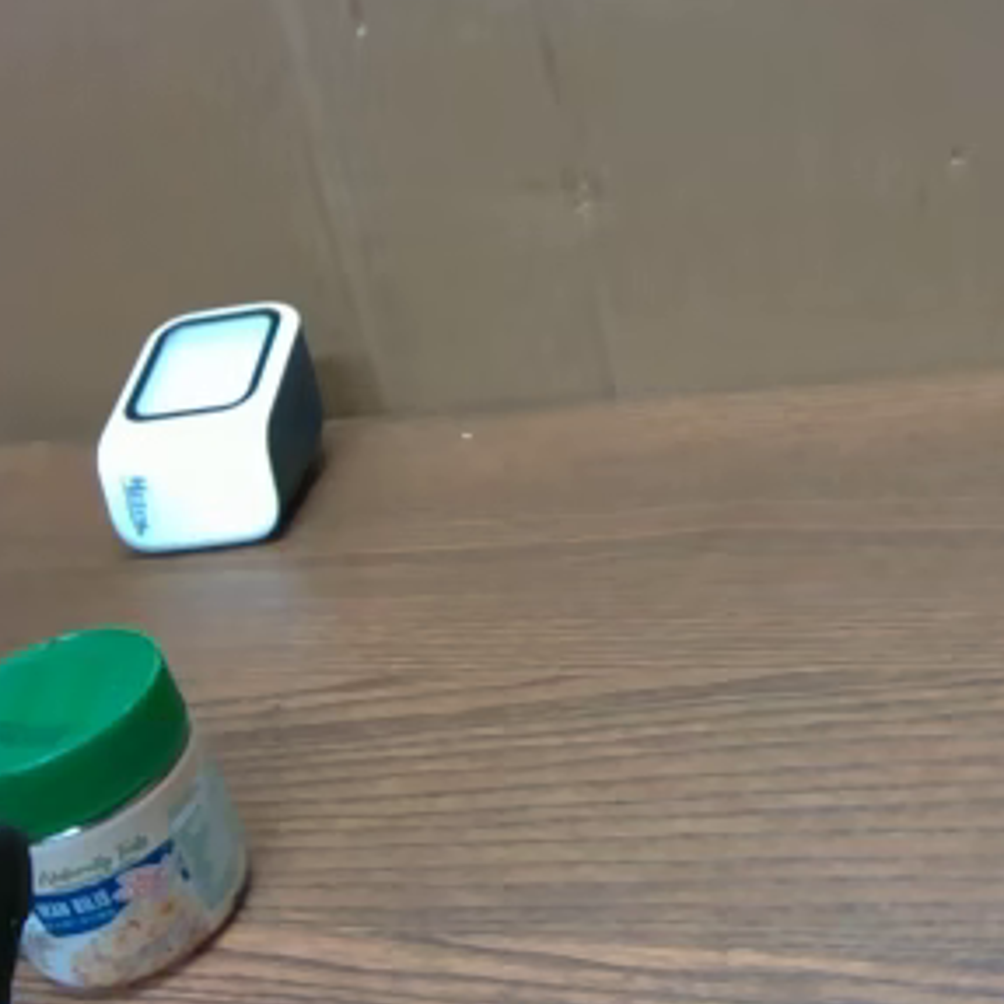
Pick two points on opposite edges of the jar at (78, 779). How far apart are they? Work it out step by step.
Physical size ≈ 10.1 cm
Endpoints: (16, 655), (171, 965)
Size in the image = √((171 - 16)² + (965 - 655)²) = 347 px
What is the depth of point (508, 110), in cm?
59.9
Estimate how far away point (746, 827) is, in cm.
34.2
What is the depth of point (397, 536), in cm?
55.0
